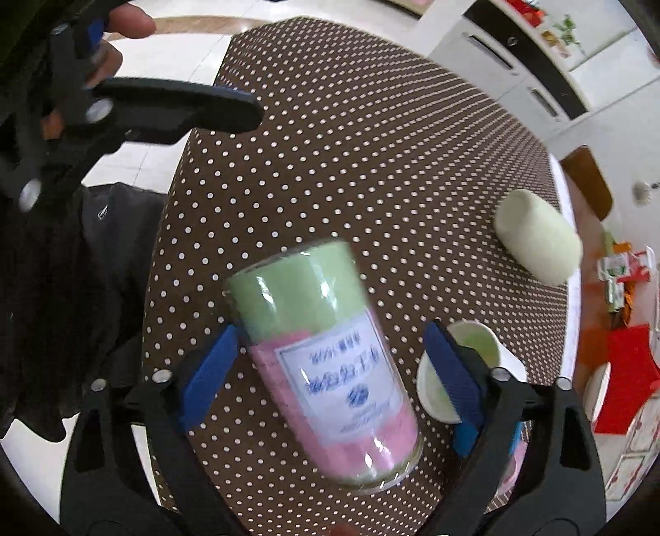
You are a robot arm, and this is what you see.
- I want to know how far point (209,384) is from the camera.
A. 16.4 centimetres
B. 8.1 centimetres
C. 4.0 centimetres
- B
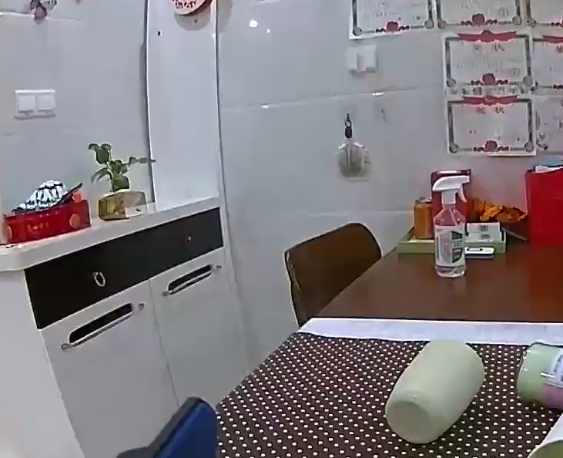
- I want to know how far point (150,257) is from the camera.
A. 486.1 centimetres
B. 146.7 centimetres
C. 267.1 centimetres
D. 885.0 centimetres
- B
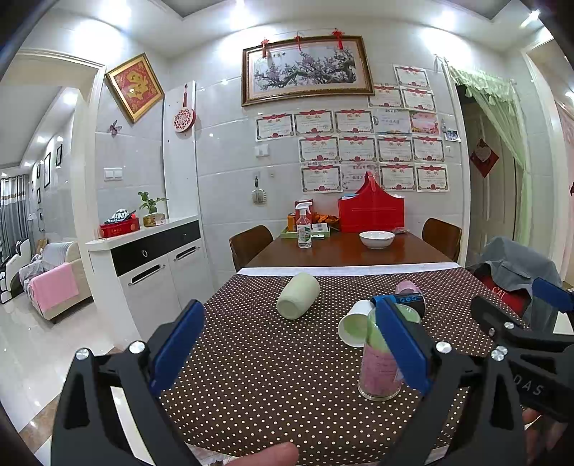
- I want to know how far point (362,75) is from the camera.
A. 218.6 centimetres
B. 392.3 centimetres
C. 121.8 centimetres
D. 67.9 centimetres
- C
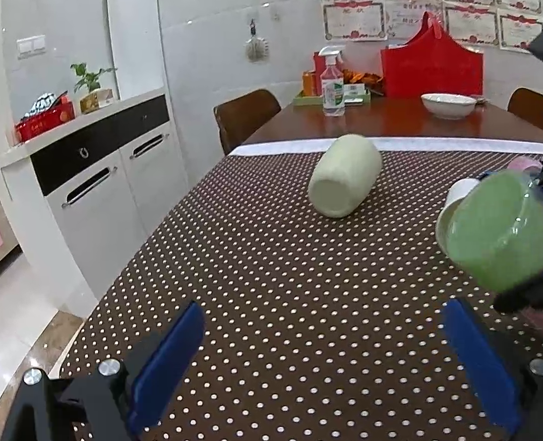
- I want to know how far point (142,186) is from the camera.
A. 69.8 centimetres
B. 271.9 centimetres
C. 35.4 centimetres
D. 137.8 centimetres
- D
